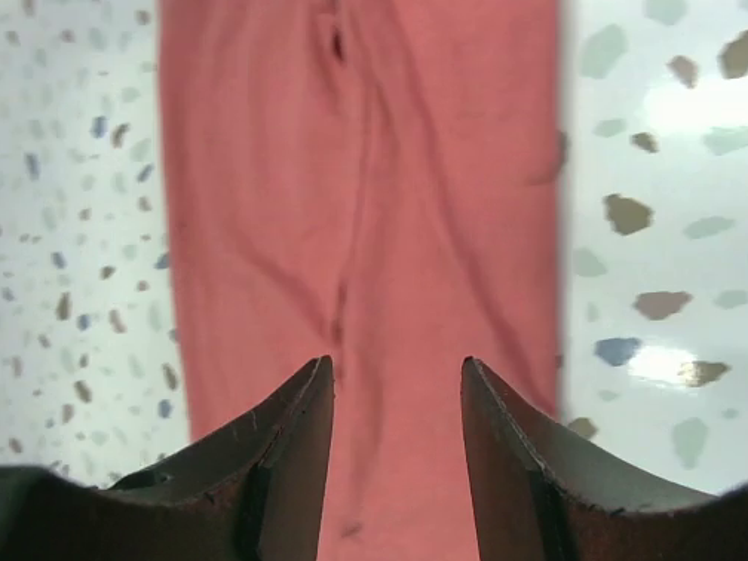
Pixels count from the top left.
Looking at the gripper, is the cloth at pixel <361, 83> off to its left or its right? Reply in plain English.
Left, judging by the image.

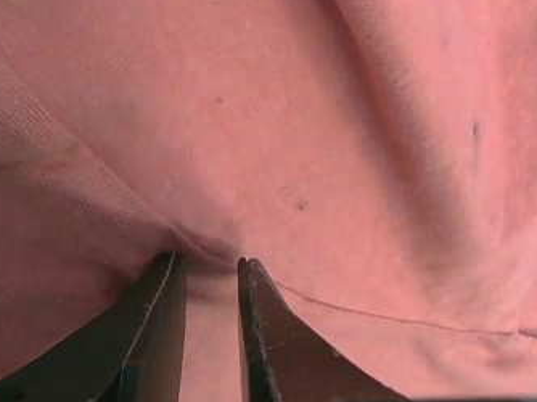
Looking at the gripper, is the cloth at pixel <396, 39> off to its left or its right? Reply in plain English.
Right, judging by the image.

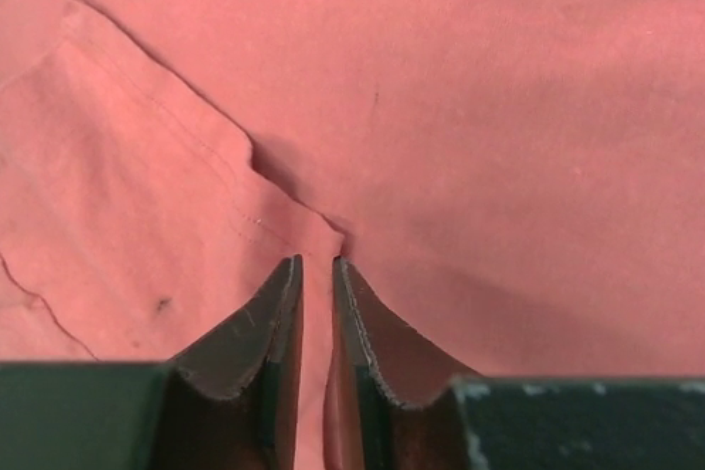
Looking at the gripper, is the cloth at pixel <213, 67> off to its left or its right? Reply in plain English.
Left, judging by the image.

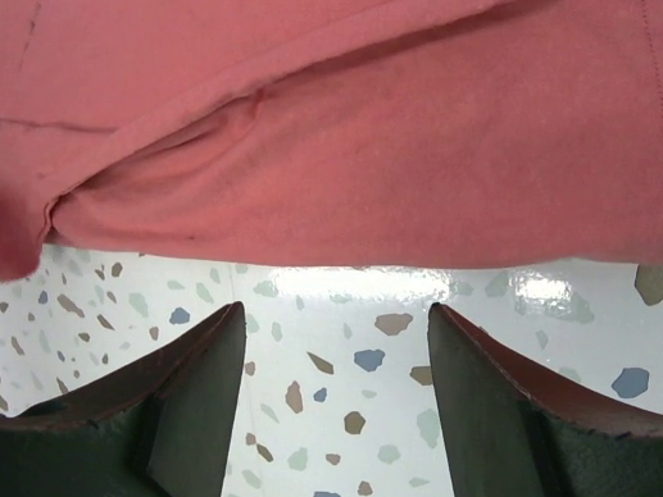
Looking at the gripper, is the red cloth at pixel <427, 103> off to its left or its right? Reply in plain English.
Right, judging by the image.

